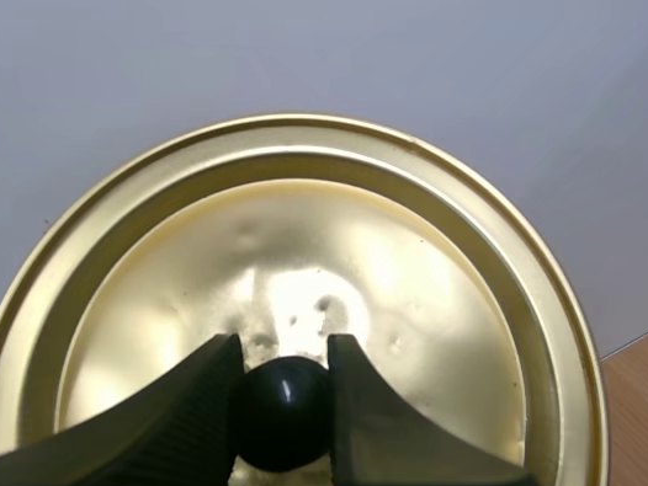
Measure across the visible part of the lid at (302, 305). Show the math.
True size ≈ 15.7 cm
Opposite edges: (17, 275), (590, 337)
Size in the image = sqrt((590 - 17)^2 + (337 - 275)^2) = 576 px
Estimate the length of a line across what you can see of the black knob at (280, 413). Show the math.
True size ≈ 2.6 cm
Opposite edges: (280, 358), (280, 471)
Size in the image = 471 - 358 = 113 px
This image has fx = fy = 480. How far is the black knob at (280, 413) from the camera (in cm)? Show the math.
Depth = focal length * true size / size in the image = 480 * 2.6 / 113 = 11.0 cm
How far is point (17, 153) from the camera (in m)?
0.214
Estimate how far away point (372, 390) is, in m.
0.088
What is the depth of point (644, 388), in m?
0.457
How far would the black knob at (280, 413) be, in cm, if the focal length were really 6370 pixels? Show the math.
Depth = focal length * true size / size in the image = 6370 * 2.6 / 113 = 146.6 cm
